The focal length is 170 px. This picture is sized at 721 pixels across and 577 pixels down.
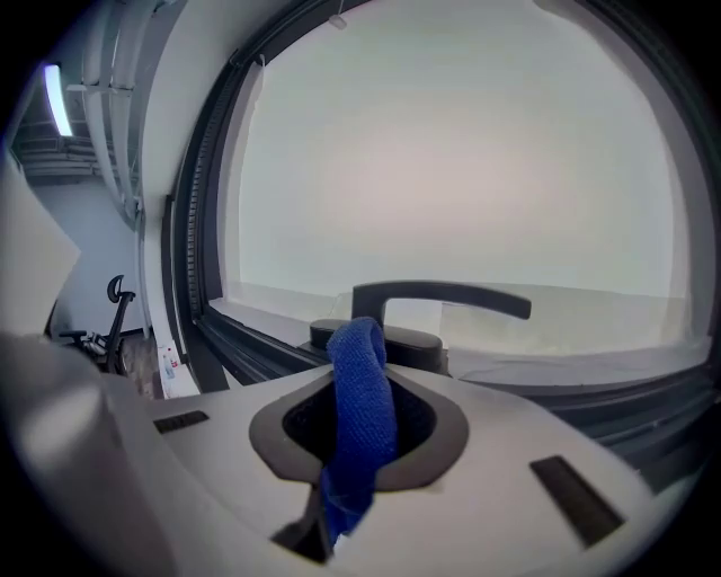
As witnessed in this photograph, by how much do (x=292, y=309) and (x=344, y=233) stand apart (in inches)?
5.11

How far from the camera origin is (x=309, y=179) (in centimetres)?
18.4

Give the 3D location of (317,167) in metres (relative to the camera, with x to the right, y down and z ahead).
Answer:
(-0.056, -0.138, 0.177)

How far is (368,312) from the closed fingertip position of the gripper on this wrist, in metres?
0.039

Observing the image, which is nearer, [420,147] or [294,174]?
[420,147]

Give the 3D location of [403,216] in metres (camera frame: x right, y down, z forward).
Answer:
(0.034, -0.056, 0.138)

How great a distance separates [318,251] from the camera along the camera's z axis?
7.42 inches

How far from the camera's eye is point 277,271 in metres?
0.230

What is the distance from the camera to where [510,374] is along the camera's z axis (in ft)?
0.292

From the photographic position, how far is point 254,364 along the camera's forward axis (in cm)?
15.4

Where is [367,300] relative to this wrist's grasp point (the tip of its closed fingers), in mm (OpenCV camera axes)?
(10, -40, 21)

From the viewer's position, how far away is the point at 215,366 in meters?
0.328

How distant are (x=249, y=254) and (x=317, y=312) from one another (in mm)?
185

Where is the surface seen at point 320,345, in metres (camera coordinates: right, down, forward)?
(-0.039, 0.057, 0.146)

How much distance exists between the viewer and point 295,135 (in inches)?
7.51

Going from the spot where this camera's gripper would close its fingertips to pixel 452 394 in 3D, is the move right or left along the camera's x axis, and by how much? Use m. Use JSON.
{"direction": "right", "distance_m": 0.046}

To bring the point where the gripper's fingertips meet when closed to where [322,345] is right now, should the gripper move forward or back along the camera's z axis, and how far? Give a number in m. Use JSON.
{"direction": "forward", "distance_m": 0.038}

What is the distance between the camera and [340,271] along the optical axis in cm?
17.6

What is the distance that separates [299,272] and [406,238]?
13.9 centimetres

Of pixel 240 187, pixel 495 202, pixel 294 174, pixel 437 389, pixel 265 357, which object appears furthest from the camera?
pixel 240 187

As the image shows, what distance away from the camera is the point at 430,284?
0.106 metres

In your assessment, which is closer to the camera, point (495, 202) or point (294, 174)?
point (495, 202)

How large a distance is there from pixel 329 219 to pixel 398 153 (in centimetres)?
9.5

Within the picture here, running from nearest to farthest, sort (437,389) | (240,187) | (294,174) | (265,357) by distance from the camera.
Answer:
(437,389), (265,357), (294,174), (240,187)

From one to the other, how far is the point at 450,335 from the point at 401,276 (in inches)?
2.59

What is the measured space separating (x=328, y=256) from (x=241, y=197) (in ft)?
0.863
